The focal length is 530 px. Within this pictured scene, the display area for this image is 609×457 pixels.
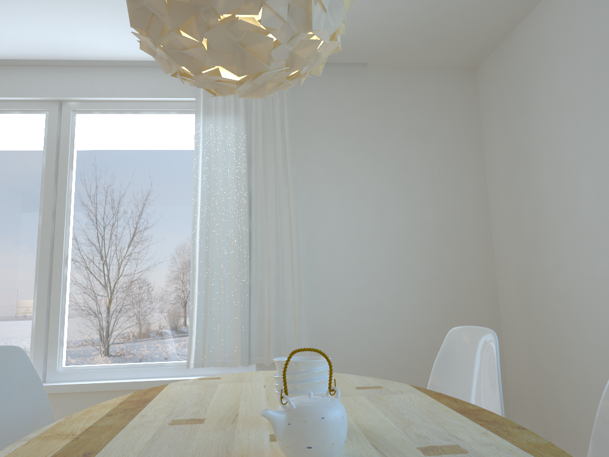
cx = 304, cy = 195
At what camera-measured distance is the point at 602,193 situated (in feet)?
8.46

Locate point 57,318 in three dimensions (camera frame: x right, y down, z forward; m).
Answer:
(-1.63, 0.81, 3.47)

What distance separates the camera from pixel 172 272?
363cm

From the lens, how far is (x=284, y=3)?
1238mm

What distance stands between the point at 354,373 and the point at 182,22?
2847 mm

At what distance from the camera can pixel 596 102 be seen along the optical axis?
261 centimetres

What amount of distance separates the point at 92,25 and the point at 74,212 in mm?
1273

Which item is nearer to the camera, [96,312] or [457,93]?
[96,312]

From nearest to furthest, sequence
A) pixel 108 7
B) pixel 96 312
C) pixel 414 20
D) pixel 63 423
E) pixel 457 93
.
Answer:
1. pixel 63 423
2. pixel 108 7
3. pixel 414 20
4. pixel 96 312
5. pixel 457 93

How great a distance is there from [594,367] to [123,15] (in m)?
3.21

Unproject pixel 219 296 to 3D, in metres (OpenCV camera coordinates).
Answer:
(-0.55, 0.66, 3.43)

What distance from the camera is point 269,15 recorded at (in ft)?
4.04

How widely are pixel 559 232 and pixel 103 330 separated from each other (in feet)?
9.55

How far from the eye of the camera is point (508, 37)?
3.51 metres

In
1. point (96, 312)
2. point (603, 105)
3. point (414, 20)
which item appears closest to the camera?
point (603, 105)

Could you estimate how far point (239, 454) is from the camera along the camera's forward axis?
1086 mm

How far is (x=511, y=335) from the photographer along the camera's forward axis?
11.6ft

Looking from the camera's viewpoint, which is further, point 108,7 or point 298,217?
point 298,217

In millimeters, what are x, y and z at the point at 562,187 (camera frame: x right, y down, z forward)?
(1427, -45, 2913)

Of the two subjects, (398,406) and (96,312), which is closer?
(398,406)

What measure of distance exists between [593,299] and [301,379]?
1998 millimetres

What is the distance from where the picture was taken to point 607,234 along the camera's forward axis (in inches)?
100

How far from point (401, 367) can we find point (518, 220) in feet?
4.09
